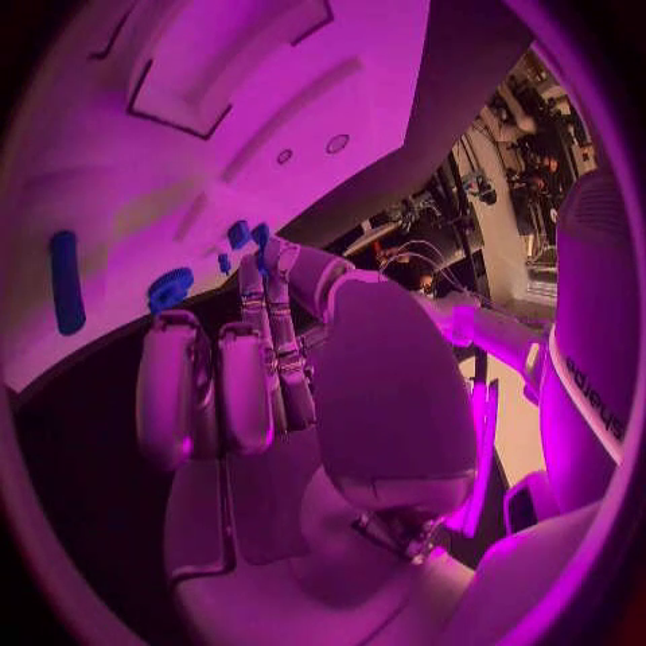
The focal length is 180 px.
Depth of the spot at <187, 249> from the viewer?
0.15 m

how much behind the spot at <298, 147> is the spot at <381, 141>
0.05 m

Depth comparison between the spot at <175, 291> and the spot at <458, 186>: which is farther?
the spot at <458, 186>

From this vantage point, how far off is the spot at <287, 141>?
0.10 m

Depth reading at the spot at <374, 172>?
0.24 m

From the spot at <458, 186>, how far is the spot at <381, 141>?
0.53 m

